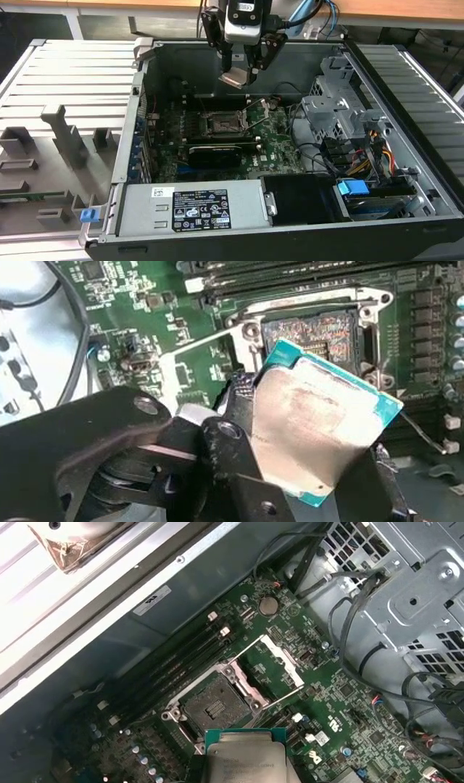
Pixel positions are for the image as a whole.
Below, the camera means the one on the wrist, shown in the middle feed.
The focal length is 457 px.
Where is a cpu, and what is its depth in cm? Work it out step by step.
Position in the image: (319, 429)
Edge pixels: (253, 397), (357, 453)
Apparent span = √((357 - 253)² + (453 - 397)²) = 118 px
Physical span ≈ 3.9 cm
Distance = focal length × physical span / apparent span = 457 × 3.9 / 118 = 15.1 cm
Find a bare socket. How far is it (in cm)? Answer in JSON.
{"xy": [311, 336], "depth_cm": 28.4}
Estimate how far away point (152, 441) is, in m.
0.10
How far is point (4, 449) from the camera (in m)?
0.07
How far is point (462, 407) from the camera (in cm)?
30.1
